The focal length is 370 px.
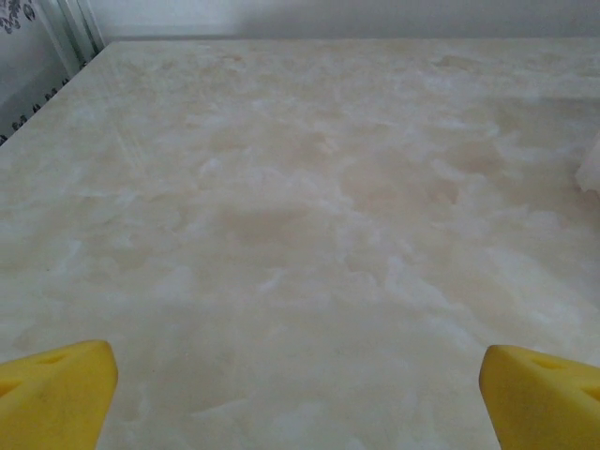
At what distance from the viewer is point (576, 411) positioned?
6.4cm

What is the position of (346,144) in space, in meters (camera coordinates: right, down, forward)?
(0.037, -0.059, 0.261)

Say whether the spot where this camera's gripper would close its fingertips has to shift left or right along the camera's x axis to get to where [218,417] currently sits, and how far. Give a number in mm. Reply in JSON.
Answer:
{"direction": "left", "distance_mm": 30}

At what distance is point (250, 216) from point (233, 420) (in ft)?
0.364

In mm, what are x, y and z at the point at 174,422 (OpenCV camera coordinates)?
(-47, 76, 144)

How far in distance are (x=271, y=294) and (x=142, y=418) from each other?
2.94 inches

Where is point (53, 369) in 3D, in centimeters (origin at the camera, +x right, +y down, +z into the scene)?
(-4.9, 2.9, 7.5)

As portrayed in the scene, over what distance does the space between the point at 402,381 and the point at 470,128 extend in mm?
197

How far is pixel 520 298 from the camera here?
0.567 feet

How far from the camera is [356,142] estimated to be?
0.859 feet

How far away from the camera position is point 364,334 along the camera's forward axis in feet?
0.541

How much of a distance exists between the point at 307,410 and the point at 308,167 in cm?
15.1

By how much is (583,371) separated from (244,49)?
0.391 metres

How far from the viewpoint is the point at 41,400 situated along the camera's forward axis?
0.227 feet

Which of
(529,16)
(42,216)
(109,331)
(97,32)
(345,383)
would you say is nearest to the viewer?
(345,383)

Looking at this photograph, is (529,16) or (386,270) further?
(529,16)

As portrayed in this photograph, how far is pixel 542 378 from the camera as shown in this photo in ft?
0.237

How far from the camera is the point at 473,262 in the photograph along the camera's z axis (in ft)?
0.616

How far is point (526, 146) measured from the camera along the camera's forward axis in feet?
0.818

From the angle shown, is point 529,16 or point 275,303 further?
point 529,16

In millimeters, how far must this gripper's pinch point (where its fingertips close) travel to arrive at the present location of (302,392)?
64

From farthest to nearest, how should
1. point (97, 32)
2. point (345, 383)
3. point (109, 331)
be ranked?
point (97, 32)
point (109, 331)
point (345, 383)

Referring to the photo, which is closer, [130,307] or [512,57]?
[130,307]

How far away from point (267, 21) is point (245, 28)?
0.027 m

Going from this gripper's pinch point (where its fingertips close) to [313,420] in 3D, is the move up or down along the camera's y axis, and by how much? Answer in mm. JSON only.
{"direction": "down", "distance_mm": 40}

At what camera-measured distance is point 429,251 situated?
0.636 feet

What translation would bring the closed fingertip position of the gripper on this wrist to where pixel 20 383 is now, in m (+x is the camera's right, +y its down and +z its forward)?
(-0.053, -0.005, -0.024)
